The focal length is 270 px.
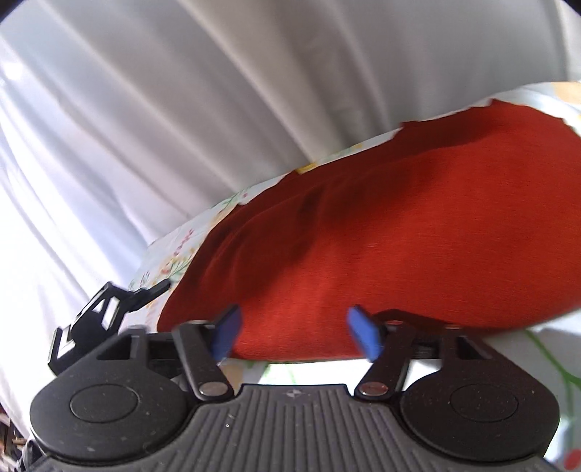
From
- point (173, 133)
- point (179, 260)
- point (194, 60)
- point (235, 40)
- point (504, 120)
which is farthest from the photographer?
point (179, 260)

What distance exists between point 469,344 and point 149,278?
24.17 inches

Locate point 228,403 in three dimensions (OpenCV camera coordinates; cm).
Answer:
(-1.4, 3.4, 5.1)

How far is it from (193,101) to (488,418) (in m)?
0.48

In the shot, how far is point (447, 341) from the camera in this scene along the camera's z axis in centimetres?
7.4

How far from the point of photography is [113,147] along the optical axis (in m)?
0.47

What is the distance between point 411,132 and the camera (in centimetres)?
27.0

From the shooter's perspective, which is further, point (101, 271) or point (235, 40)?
point (101, 271)

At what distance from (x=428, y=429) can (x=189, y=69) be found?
1.511 ft

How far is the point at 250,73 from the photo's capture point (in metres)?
0.31

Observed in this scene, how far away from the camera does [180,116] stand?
0.39m

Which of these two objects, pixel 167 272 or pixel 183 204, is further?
pixel 183 204

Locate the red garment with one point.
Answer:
[381,236]

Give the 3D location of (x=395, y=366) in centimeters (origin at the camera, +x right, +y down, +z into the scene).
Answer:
(2.8, 3.2, 6.5)

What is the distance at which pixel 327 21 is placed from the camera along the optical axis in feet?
0.85

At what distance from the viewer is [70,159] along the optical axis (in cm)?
51.6

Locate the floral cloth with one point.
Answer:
(545, 356)

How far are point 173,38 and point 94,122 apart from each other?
0.936 ft

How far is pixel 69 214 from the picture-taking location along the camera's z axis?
1.931 feet
